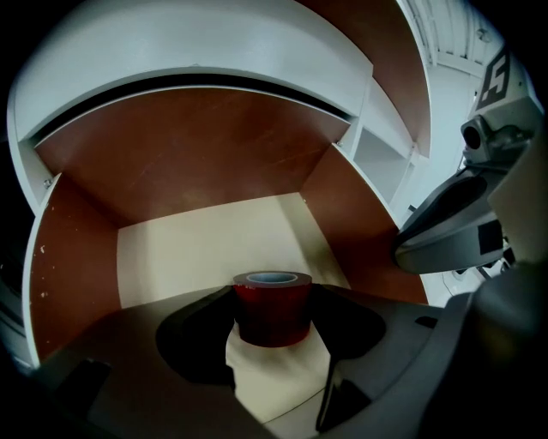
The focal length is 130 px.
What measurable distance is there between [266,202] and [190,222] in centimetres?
10.3

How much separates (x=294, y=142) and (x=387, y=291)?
200 millimetres

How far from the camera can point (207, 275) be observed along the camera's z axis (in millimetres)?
116

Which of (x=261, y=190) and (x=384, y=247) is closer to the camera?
(x=384, y=247)

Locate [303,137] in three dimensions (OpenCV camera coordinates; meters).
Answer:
(0.031, -0.087, 0.122)

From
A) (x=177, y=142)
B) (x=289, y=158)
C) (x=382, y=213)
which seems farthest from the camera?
(x=289, y=158)

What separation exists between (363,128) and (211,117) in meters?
0.205

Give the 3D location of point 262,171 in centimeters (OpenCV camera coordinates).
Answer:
(-1.3, -5.5, 14.5)

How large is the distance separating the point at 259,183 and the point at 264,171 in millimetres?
18

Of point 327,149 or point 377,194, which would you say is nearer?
point 377,194

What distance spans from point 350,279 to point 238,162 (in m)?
0.205

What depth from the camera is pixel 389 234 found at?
107 millimetres

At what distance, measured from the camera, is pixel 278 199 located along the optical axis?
0.648 ft

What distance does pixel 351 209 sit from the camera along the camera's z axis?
14.3 cm

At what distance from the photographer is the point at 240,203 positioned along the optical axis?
172mm

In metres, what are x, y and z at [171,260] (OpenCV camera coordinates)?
(-0.105, 0.042, 0.109)

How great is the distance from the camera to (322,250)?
0.578ft

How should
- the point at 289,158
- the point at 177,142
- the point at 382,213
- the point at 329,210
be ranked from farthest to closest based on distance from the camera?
the point at 329,210 > the point at 289,158 > the point at 382,213 > the point at 177,142

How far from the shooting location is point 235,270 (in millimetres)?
128

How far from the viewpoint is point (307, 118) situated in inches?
4.02

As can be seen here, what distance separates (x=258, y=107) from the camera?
7.9 centimetres

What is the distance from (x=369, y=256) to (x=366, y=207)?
0.060 meters

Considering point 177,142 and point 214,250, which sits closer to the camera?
point 177,142
